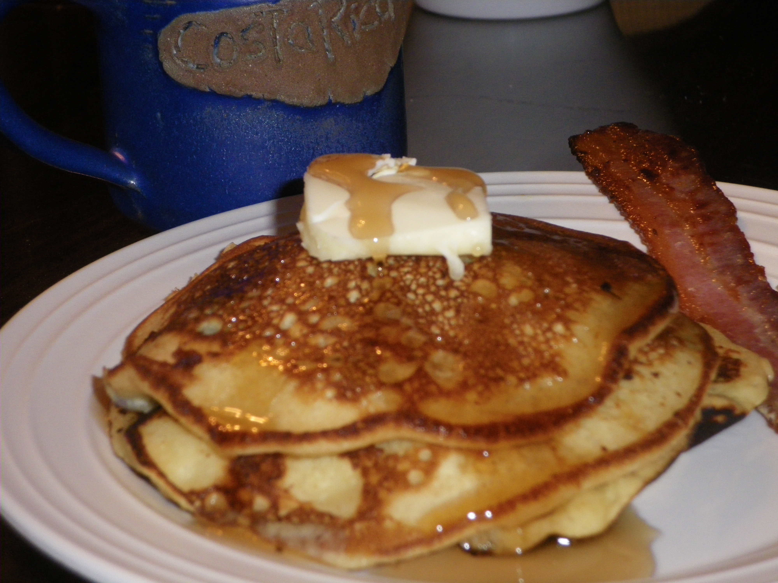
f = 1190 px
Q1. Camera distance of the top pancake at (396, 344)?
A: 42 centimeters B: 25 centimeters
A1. B

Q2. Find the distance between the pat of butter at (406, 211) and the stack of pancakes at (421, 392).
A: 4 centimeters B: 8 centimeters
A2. A

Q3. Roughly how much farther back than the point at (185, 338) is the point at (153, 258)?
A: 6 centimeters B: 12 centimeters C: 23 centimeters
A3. A

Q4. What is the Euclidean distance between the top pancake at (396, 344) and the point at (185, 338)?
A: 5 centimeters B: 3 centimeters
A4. A

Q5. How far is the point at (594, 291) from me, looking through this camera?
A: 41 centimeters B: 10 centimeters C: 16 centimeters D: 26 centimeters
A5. D

